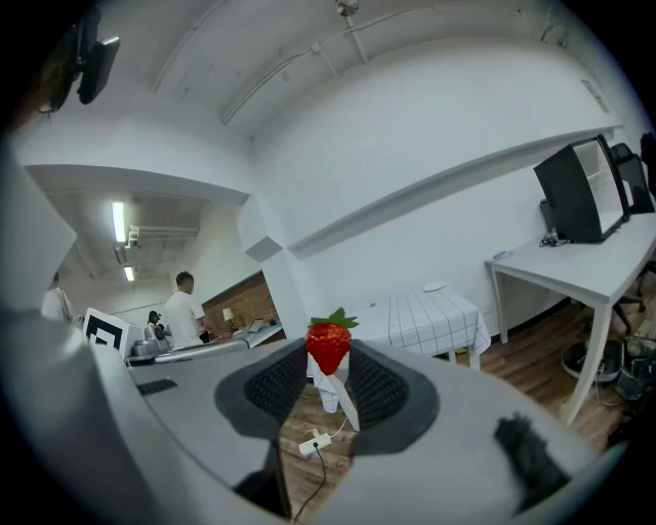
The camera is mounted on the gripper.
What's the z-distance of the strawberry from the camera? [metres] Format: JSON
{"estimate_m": 0.10}

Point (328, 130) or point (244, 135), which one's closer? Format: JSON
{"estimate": "point (328, 130)"}

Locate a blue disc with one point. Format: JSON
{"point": null}

